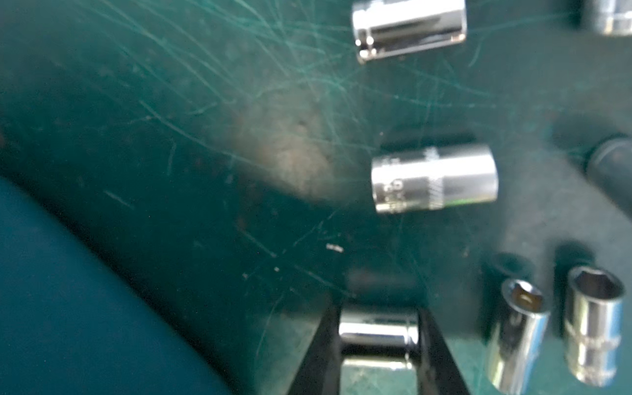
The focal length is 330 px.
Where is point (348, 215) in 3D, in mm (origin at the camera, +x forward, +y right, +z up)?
(88, 9, -4)

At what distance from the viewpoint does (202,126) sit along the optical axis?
8.5cm

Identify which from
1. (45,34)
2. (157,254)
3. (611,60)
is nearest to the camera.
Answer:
(611,60)

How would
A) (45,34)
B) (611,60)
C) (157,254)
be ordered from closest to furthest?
(611,60) < (45,34) < (157,254)

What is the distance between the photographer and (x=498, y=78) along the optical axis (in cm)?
6.6

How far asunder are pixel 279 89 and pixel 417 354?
71mm

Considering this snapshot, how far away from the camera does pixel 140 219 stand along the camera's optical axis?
0.332 ft

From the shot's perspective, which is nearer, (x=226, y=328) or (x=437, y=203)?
(x=437, y=203)

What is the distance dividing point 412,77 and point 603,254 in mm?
67

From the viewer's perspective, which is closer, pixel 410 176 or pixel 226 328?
pixel 410 176

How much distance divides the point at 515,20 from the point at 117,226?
114 millimetres

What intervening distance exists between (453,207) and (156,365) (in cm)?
8.6

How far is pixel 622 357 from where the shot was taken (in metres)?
0.09

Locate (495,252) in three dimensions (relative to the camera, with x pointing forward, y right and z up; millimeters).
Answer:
(85, 48, -14)

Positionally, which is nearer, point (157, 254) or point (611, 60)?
point (611, 60)

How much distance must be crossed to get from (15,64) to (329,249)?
0.291 feet

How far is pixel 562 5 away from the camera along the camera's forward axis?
0.189 feet

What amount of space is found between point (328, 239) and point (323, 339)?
0.02m

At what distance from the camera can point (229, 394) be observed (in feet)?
0.38

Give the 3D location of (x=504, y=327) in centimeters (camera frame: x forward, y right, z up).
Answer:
(8.4, 4.9, -3.1)

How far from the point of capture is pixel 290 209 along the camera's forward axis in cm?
9.1

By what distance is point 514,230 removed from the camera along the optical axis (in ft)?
0.27

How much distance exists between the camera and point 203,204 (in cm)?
9.5
